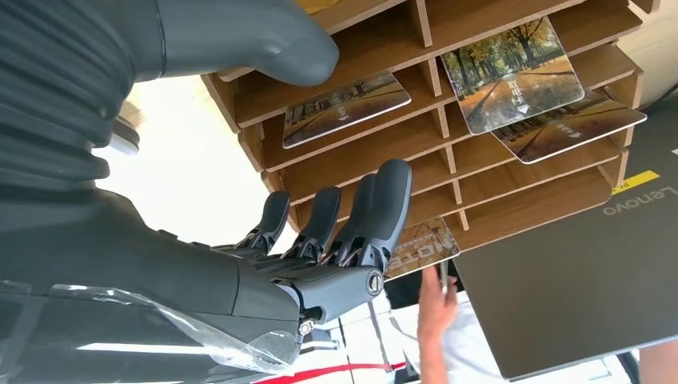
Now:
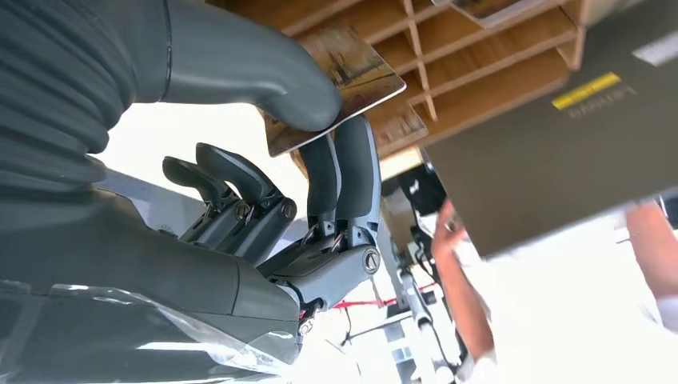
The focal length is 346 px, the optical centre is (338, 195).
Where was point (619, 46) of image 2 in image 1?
[659, 145]
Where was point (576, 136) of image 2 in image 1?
[618, 244]
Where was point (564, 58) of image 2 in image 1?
[606, 177]
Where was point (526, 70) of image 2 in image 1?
[565, 187]
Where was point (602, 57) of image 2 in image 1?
[640, 157]
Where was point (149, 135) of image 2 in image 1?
[175, 211]
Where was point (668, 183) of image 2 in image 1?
out of view
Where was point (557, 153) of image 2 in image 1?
[597, 261]
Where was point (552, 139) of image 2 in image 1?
[591, 244]
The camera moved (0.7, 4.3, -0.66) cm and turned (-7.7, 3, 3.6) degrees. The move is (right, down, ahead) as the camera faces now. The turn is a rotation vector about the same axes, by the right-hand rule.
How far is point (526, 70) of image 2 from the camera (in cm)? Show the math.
In image 1: (565, 187)
Lens distortion: small
Without the rotation = (565, 187) rotated by (7.7, -3, -3.6) degrees = (541, 128)
Parallax in y = 128 − 70 = 58 px
Pixels from centre = 128 − 195 = -67 px
Depth = (focal length × move down − pixels from centre × move ahead) ÷ parallax = (346 × 4.3 − (-67) × (-0.66)) ÷ 58 = (1487.8 − 44.22) ÷ 58 = 1443.58 ÷ 58 = 24.9 cm
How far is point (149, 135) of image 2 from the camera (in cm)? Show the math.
In image 1: (175, 211)
Lens distortion: small
Without the rotation = (175, 211) rotated by (7.7, -3, -3.6) degrees = (152, 175)
Parallax in y = 175 − 135 = 40 px
Pixels from centre = 175 − 195 = -20 px
Depth = (focal length × move down − pixels from centre × move ahead) ÷ parallax = (346 × 4.3 − (-20) × (-0.66)) ÷ 40 = (1487.8 − 13.2) ÷ 40 = 1474.6 ÷ 40 = 36.9 cm
